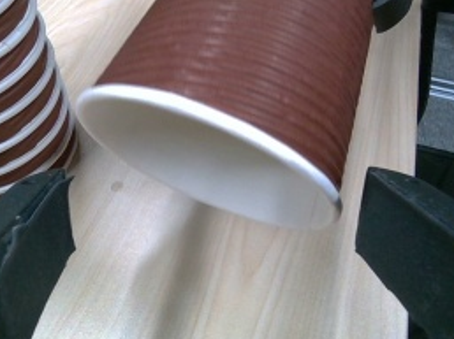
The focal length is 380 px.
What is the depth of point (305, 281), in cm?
17.7
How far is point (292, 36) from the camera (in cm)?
9.3
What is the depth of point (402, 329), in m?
0.165
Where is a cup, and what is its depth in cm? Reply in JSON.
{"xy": [245, 51], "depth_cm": 8.8}
